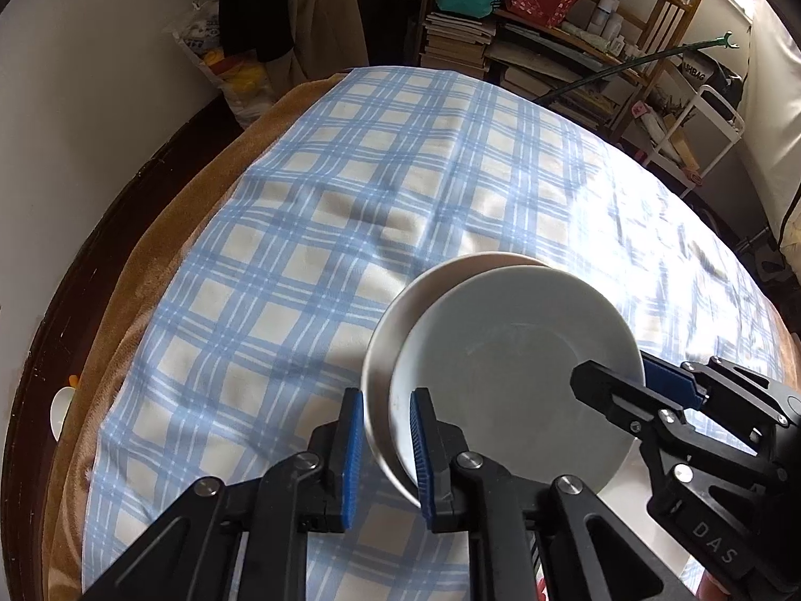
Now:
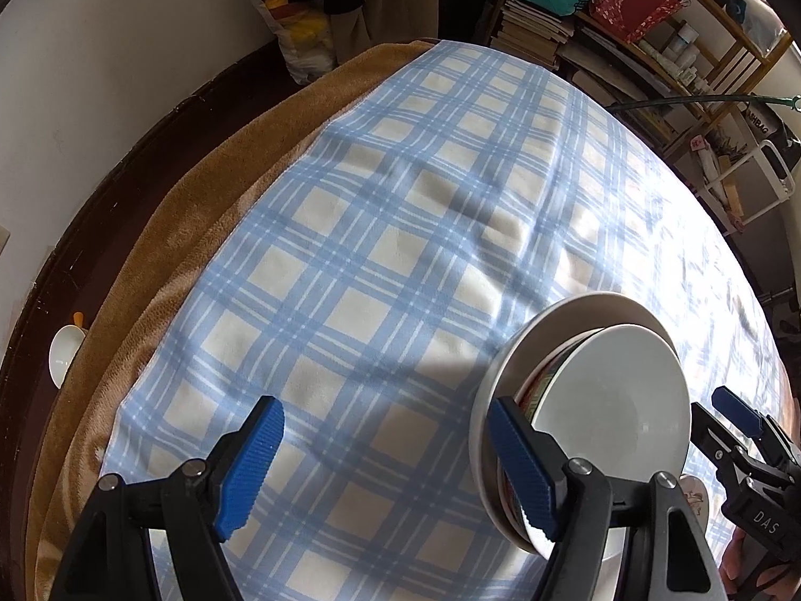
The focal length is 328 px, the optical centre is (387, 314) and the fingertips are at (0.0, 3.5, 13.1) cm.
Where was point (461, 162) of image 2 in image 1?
[360, 176]
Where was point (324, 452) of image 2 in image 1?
[258, 445]
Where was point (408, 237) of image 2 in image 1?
[315, 250]
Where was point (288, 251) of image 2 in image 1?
[218, 281]
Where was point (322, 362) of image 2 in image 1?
[247, 366]
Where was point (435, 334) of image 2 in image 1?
[339, 328]
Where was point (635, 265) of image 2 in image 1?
[552, 231]
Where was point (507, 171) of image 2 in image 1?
[403, 174]
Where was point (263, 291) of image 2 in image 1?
[201, 316]
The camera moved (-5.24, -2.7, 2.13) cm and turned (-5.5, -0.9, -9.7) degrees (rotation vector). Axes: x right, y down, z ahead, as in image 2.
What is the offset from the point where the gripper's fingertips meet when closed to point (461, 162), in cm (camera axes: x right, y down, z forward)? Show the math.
Match in image 1: (360, 176)
Lens distortion: too large to triangulate
Estimated depth ≈ 22.6 cm
Right of the camera ≈ 5.6 cm
Down from the camera ≈ -11.6 cm
From the fingertips = (right, down, depth) - fingertips = (5.6, -11.6, 22.6) - (0.0, 3.5, 13.1) = (5.6, -15.1, 9.5) cm
Between the fingers? no
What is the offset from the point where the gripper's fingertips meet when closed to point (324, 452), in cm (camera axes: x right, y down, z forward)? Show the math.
Match in image 1: (258, 445)
Lens distortion: too large to triangulate
Estimated depth ≈ 16.4 cm
Right of the camera ≈ -3.4 cm
Down from the camera ≈ 7.5 cm
From the fingertips = (right, down, depth) - fingertips = (-3.4, 7.5, 16.4) - (0.0, 3.5, 13.1) = (-3.4, 4.0, 3.3) cm
Between the fingers? no
